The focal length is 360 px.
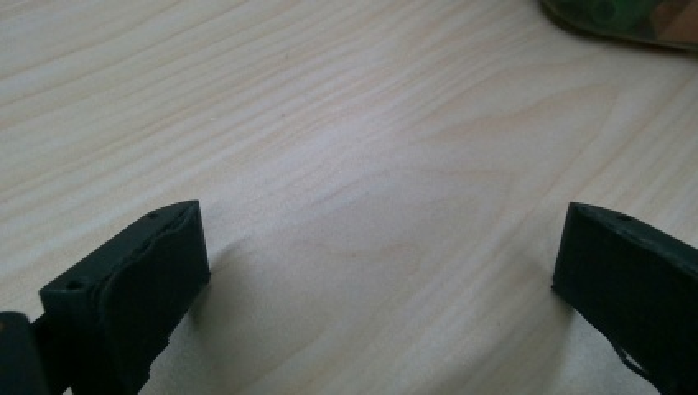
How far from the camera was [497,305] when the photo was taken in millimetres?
92

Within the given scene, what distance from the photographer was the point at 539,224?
0.334 feet

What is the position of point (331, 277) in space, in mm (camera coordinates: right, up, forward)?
(-5, -21, 96)

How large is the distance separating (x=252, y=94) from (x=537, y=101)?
0.098 metres

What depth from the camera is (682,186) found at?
10.7 centimetres

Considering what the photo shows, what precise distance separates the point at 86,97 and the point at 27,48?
39mm

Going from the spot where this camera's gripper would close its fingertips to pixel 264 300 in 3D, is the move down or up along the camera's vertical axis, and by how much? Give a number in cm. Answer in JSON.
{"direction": "down", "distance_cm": 1.9}

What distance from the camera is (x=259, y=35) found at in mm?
137

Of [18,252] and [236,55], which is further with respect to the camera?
[236,55]

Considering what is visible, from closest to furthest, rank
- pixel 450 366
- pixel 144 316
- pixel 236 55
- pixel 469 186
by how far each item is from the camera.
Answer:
pixel 144 316
pixel 450 366
pixel 469 186
pixel 236 55

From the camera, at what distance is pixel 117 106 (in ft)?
0.402

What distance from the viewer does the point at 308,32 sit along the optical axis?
137 millimetres

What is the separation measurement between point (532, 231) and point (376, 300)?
4.9cm

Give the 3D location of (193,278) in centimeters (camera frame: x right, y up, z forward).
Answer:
(-3.4, -1.8, 7.9)

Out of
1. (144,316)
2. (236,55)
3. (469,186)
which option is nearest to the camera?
(144,316)

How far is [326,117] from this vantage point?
11.9cm

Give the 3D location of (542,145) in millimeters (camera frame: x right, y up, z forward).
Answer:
(62, 17, 114)

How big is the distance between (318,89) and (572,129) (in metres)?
0.086

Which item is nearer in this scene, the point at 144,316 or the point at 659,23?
the point at 144,316

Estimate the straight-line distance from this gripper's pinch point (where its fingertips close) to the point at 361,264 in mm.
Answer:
20

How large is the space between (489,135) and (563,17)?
0.205 ft

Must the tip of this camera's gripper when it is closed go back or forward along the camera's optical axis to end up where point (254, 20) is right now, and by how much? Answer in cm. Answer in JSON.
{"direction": "forward", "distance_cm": 2.7}

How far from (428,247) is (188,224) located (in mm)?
62

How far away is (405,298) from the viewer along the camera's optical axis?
0.307 ft

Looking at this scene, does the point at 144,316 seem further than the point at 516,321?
No

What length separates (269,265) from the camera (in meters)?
0.098

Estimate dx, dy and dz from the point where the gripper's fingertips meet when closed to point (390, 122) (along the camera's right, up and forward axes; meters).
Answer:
(0.004, 0.032, 0.005)
